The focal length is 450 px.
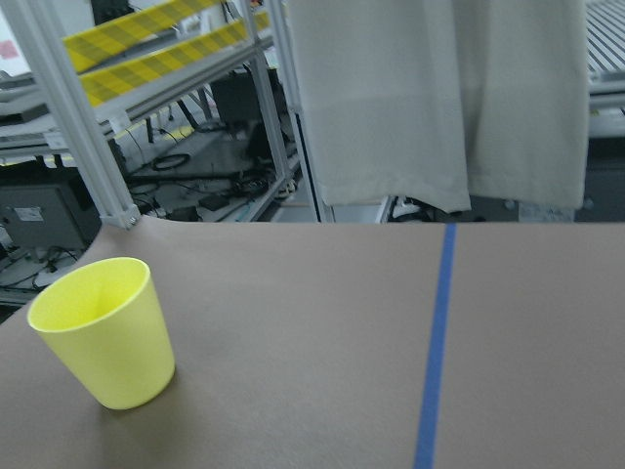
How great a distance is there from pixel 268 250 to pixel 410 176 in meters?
0.65

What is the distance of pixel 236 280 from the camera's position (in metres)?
0.44

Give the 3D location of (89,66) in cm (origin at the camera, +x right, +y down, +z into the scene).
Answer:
(-65.8, -49.9, 133.3)

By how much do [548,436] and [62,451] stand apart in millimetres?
303

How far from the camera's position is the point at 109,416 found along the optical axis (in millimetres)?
319

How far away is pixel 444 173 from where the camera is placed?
3.152ft

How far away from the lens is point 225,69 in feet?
6.23

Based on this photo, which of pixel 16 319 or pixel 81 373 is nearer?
pixel 81 373

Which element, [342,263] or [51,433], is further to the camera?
[342,263]

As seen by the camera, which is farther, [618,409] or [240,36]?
[240,36]

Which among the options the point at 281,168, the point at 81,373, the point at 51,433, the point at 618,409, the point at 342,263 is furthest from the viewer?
the point at 281,168

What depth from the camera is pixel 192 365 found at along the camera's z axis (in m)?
0.35

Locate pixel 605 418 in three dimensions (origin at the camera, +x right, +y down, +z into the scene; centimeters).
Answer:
(16.2, 10.0, 24.8)

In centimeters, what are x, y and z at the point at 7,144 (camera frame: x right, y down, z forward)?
(-96.6, -29.2, 142.7)

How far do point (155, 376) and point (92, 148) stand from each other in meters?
0.31

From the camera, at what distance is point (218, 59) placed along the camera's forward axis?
1.88 metres

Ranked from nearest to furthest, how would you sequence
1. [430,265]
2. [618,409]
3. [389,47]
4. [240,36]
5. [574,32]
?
[618,409] → [430,265] → [574,32] → [389,47] → [240,36]

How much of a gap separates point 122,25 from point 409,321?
1.49 m

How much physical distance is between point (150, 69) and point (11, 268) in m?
1.30

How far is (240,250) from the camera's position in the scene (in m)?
0.48

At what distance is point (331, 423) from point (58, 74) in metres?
0.44

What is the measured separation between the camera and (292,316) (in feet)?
1.24

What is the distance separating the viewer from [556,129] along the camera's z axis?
2.583 feet
